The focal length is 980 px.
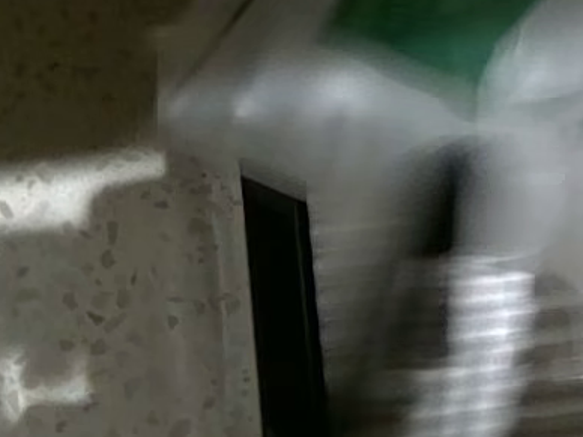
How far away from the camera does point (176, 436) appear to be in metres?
0.205

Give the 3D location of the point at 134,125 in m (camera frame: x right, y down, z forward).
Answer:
(-0.032, -0.020, 0.221)

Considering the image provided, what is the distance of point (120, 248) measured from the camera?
21.5 cm

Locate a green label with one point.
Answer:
[487,26]

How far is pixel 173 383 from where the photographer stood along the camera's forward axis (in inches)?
8.15

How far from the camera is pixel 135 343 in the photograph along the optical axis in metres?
0.210

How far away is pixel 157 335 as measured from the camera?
21.0cm

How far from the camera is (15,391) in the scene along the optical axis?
210mm

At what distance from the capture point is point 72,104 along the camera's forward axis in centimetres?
22.4

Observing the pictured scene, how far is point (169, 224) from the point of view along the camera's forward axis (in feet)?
0.706

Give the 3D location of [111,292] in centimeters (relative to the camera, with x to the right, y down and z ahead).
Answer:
(-3.6, 1.5, 21.3)
